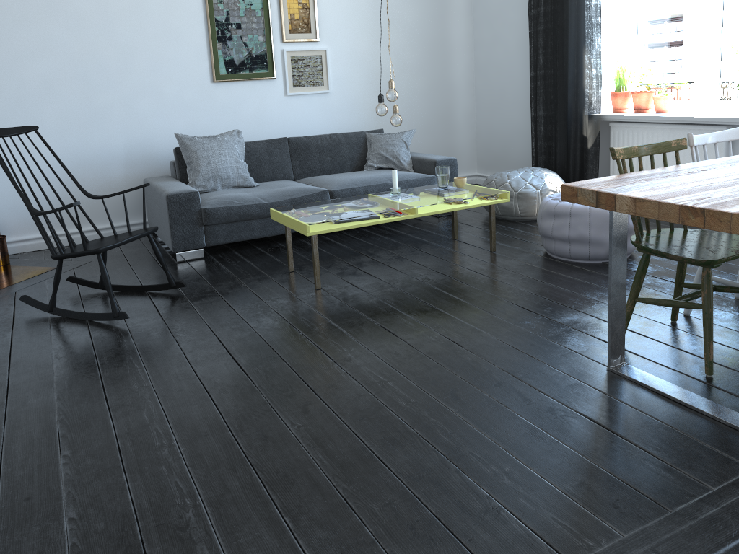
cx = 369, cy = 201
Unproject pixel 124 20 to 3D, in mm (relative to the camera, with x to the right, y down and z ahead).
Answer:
(-1938, -1430, 5027)

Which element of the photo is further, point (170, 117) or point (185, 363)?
point (170, 117)

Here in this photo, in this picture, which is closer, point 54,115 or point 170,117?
point 54,115

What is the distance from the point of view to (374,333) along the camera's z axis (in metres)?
2.92

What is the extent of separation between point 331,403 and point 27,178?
3.68 metres

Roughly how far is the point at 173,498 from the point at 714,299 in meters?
2.62

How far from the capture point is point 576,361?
253cm

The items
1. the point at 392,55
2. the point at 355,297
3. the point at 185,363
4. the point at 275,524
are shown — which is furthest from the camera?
the point at 392,55

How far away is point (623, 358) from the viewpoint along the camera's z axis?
245 centimetres

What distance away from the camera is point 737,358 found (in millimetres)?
2464

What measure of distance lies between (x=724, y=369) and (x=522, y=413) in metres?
0.84

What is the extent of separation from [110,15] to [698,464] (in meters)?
4.86

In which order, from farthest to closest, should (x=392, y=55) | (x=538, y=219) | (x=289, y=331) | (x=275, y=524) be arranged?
(x=392, y=55), (x=538, y=219), (x=289, y=331), (x=275, y=524)

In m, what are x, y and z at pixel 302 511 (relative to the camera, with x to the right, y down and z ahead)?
(-0.18, 0.84, 1.72)

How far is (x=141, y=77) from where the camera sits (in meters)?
5.14

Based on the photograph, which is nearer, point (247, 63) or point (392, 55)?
point (247, 63)

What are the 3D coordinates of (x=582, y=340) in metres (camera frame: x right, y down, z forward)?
(0.91, 0.59, 2.72)

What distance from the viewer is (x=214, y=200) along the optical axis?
4486 mm

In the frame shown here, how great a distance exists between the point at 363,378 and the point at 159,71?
3653mm

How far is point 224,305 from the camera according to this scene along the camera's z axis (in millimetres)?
3424

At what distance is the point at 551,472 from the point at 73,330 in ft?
7.95

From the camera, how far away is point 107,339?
304 cm

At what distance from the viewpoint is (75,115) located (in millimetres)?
4958
